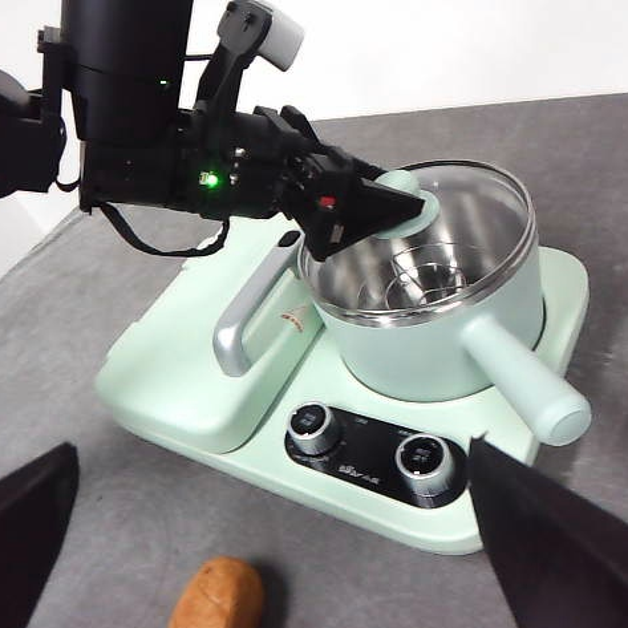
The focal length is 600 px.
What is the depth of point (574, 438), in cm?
31.4
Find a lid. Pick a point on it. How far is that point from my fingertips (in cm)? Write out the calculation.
Where the fingertips would meet: pixel (277, 460), depth ~ 12.3 cm
Lid: pixel (389, 279), depth ~ 41.9 cm
Forward = object depth - fingertip depth = 41.9 - 12.3 = 29.6 cm
Right of the fingertips ~ 8.1 cm
Down from the fingertips ~ -5.6 cm
Total distance = sqrt(forward**2 + right**2 + down**2) = sqrt(29.6**2 + 8.1**2 + (-5.6)**2) = 31.2 cm
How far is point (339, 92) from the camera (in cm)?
85.7
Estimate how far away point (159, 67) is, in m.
0.294
